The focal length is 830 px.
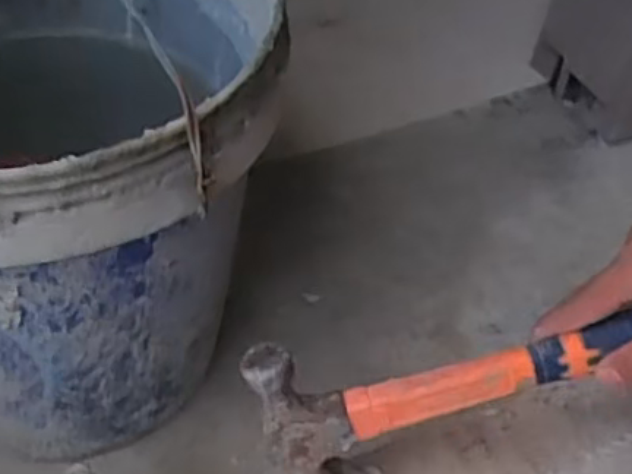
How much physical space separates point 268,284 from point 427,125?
29.0cm

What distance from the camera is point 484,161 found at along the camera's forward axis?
0.89m

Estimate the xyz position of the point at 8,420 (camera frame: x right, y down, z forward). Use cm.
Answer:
(-20.3, 12.1, 53.1)

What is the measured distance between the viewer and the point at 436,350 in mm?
712

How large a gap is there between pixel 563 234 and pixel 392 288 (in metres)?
0.18

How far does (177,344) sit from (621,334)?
0.884 feet

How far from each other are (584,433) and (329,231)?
0.30 meters

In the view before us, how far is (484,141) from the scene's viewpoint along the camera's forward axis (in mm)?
911

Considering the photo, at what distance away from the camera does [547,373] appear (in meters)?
0.48

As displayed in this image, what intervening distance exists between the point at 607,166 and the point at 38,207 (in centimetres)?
68.3

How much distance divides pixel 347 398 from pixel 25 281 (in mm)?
191

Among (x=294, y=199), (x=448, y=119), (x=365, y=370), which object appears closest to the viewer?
(x=365, y=370)

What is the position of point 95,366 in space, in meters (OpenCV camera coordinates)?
(-0.135, 0.080, 0.502)

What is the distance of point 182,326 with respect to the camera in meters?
0.55

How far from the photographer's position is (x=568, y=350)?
47.4 centimetres

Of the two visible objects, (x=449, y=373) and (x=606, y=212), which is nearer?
(x=449, y=373)

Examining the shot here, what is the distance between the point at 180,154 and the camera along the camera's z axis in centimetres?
39.4

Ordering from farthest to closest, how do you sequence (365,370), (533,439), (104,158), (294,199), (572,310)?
1. (294,199)
2. (365,370)
3. (533,439)
4. (572,310)
5. (104,158)

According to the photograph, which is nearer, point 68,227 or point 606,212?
point 68,227

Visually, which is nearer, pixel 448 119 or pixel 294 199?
pixel 294 199

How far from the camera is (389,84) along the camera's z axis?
3.159ft

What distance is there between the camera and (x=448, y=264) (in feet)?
2.58

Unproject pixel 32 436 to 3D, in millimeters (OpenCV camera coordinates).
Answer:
(-194, 137, 557)
